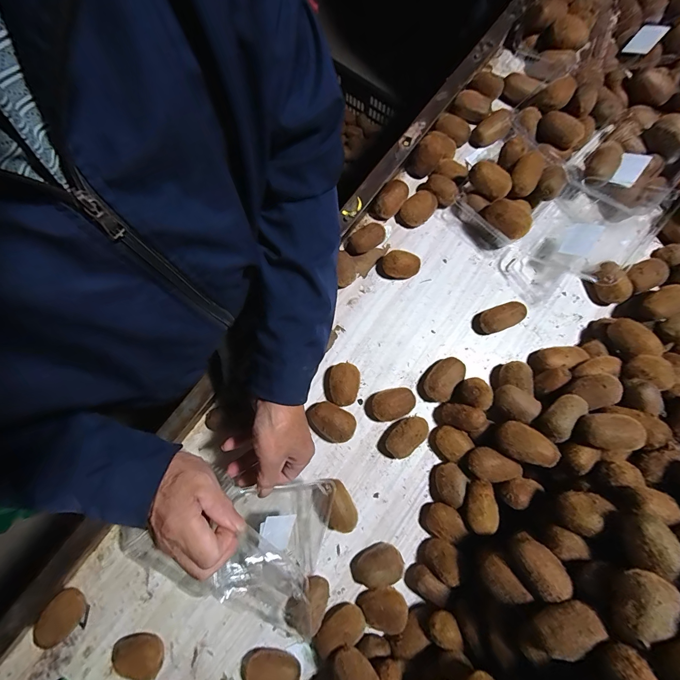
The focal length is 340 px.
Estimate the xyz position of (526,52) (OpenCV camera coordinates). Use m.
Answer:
(0.324, -0.498, 0.597)

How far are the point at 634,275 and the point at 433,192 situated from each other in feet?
1.088

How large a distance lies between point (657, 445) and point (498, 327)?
219 millimetres

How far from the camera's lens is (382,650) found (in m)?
0.436

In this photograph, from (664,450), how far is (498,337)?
0.749 feet

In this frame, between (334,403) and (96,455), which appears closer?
(96,455)

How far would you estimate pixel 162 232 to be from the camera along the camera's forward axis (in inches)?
8.65

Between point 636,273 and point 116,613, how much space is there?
88.0cm

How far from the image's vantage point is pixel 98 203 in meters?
0.184

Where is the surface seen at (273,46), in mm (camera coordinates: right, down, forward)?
(-44, -196, 230)

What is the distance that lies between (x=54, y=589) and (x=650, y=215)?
94.1 cm

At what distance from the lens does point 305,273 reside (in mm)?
333

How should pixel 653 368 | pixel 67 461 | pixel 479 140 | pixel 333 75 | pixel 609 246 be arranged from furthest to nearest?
pixel 479 140 > pixel 609 246 > pixel 653 368 > pixel 67 461 > pixel 333 75

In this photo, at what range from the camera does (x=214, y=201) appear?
23.3cm

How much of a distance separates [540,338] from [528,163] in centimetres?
26.6

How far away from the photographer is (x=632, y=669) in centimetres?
28.0

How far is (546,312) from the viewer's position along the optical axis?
0.532 meters

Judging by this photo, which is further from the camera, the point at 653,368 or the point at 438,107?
the point at 438,107

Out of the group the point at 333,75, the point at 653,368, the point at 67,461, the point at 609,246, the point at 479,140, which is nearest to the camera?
the point at 333,75

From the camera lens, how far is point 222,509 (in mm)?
335

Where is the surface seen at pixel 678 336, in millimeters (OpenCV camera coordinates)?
(464, -5, 471)

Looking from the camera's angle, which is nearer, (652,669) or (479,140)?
(652,669)

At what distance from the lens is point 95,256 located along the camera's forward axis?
7.97 inches
